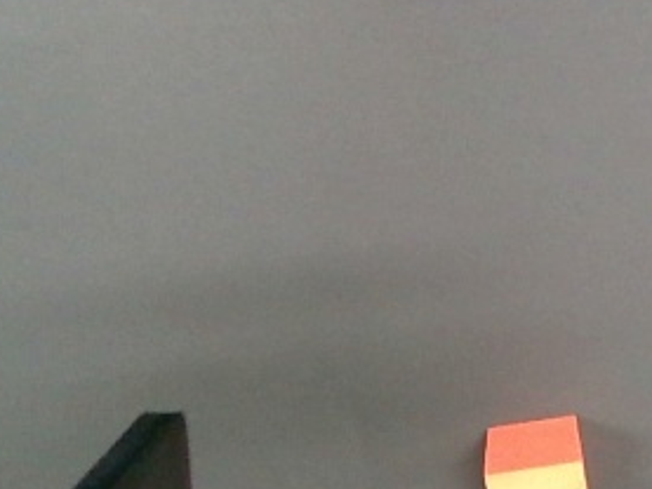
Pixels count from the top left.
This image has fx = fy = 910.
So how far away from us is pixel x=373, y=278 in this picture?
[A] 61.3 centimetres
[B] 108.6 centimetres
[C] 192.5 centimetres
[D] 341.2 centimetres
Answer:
A
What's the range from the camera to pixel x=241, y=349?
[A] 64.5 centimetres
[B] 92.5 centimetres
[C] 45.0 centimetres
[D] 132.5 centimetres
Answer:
A
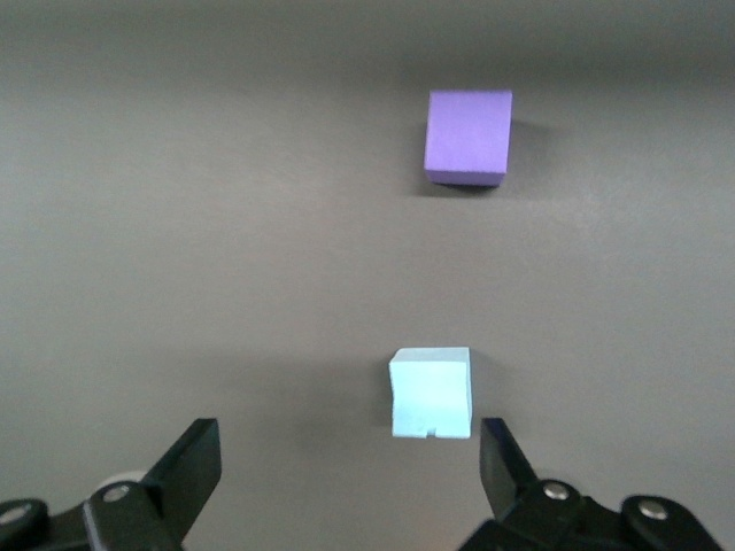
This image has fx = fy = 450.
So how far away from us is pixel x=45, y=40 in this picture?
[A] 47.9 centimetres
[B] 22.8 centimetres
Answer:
A
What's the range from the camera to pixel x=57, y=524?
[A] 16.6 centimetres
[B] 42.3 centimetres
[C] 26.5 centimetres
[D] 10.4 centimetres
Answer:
D
